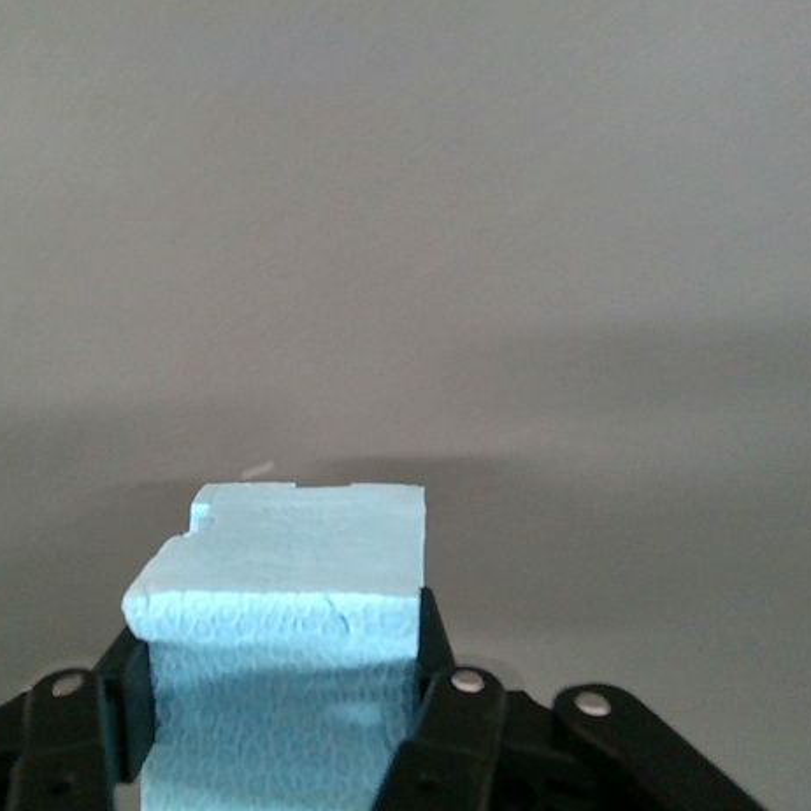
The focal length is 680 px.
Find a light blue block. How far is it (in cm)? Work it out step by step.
Pixel: (274, 613)
Edge pixels: (151, 646), (416, 646)
Size in the image = 416 − 151 = 265 px
Real size ≈ 5.1 cm
Distance from the camera = focal length × real size / size in the image = 680 × 5.1 / 265 = 13.1 cm
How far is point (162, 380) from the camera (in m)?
0.242
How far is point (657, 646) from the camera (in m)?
0.266
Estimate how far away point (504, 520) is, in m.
0.254
